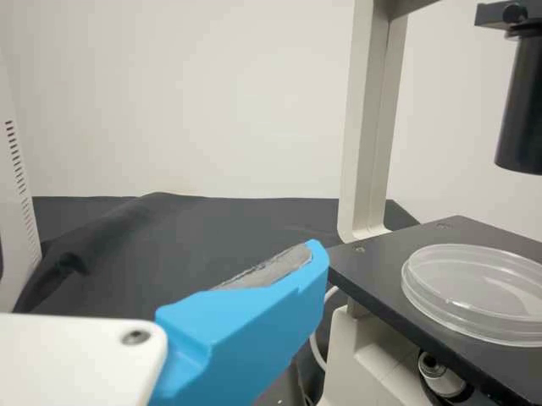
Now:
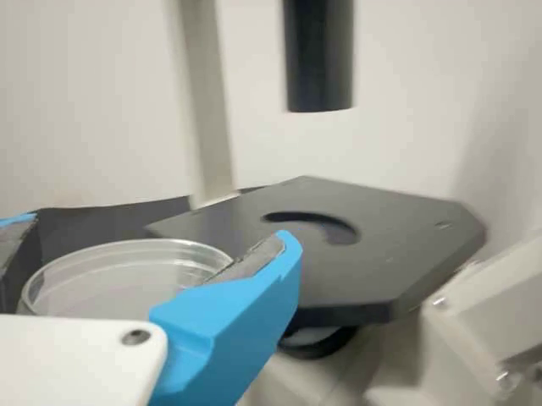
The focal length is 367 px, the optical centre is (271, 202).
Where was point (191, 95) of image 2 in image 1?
[357, 149]
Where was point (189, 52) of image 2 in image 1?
[365, 110]
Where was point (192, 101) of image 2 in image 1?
[356, 155]
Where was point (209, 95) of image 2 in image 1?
[372, 150]
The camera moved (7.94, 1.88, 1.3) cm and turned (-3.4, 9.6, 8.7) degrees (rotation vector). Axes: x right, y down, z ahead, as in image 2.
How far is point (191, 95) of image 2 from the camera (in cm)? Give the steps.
In image 1: (357, 149)
Lens distortion: small
Corrected for the turn = (357, 149) rotated by (3.4, -9.6, -8.7) degrees = (284, 120)
Shift in x = 284 - 191 = 93 px
Pixels from centre = 284 - 271 = 13 px
Depth = (focal length × move right - pixels from centre × move ahead) / shift = (367 × 7.94 - 13 × 1.3) / 93 = (2913.98 - 16.9) / 93 = 2897.08 / 93 = 31.2 cm
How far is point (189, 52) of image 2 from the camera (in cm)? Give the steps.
In image 1: (365, 110)
Lens distortion: small
Corrected for the turn = (365, 110) rotated by (3.4, -9.6, -8.7) degrees = (287, 81)
Shift in x = 287 - 189 = 98 px
Pixels from centre = 287 - 271 = 16 px
Depth = (focal length × move right - pixels from centre × move ahead) / shift = (367 × 7.94 - 16 × 1.3) / 98 = (2913.98 - 20.8) / 98 = 2893.18 / 98 = 29.5 cm
